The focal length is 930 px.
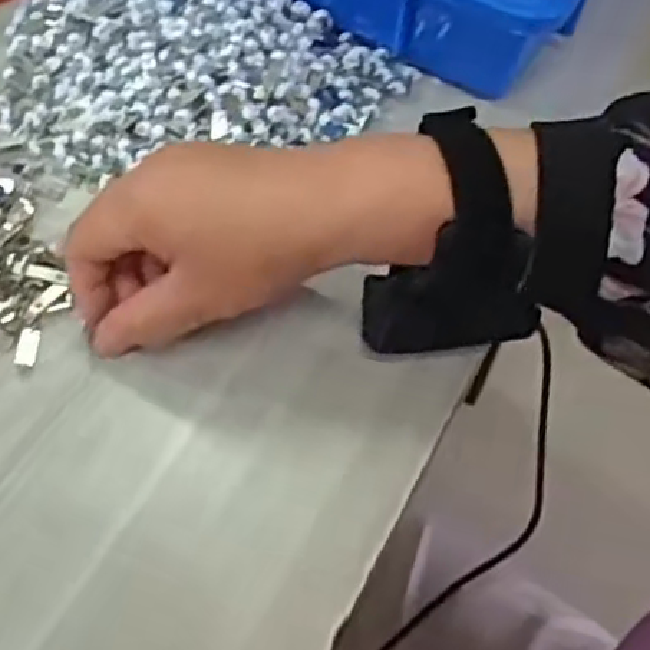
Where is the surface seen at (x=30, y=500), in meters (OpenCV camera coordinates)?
(-0.113, 0.065, 0.364)

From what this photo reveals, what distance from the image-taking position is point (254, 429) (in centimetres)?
39.5

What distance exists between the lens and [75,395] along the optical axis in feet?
1.296

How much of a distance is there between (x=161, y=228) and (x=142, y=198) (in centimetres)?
1.6

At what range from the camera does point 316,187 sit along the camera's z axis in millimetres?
361

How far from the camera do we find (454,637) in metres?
0.559

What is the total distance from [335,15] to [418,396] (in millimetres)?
258

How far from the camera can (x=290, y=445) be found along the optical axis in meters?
0.395

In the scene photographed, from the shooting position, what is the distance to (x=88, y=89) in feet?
1.590

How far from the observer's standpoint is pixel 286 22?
1.698ft

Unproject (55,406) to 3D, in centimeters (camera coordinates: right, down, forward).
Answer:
(-11.4, 3.3, 39.4)

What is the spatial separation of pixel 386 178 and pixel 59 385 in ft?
0.544

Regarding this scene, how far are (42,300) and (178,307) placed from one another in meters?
0.076

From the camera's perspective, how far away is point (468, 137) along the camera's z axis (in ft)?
1.214

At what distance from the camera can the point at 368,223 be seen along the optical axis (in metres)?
0.357

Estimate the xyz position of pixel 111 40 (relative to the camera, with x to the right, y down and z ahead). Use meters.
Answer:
(-0.121, -0.160, 0.498)

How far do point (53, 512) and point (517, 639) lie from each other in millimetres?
289
